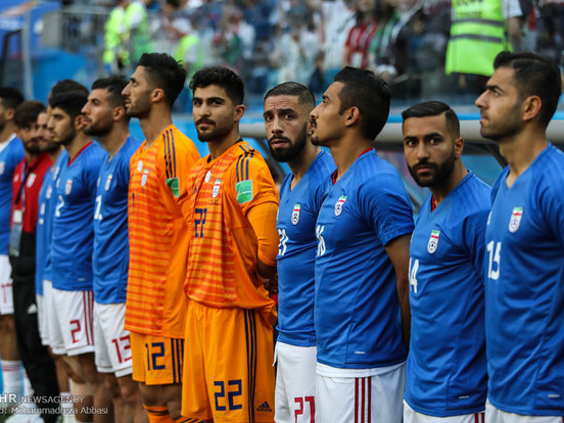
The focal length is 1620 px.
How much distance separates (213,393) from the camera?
314 inches

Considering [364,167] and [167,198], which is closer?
[364,167]

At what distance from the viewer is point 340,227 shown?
6.60 m

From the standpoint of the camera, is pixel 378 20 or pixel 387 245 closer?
pixel 387 245

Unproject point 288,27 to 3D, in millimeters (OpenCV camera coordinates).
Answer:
(76, -2122, 18640)

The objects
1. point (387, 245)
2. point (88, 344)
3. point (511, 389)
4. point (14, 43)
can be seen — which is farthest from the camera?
point (14, 43)

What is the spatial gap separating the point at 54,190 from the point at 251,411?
3.81 metres

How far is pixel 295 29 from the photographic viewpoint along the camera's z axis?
1808 cm

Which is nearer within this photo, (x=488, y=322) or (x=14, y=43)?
(x=488, y=322)

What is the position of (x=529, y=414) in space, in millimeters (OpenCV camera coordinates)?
(780, 639, 5100)

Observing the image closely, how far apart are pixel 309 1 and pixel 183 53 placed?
2971 mm

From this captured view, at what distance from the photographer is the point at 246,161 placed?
8.12m

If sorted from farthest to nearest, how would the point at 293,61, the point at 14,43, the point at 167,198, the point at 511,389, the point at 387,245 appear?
1. the point at 14,43
2. the point at 293,61
3. the point at 167,198
4. the point at 387,245
5. the point at 511,389

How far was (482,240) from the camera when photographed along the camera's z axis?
574cm

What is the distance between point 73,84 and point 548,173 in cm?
757

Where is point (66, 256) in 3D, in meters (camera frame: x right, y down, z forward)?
(-1.41, 0.30, 10.66)

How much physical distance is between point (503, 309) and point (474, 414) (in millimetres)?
645

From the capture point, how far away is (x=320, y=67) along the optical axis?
15819 millimetres

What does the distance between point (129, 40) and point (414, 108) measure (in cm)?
1676

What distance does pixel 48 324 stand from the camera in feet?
36.8

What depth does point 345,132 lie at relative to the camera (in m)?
6.98

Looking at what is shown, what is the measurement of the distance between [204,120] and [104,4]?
20.6 metres

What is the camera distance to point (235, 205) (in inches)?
319
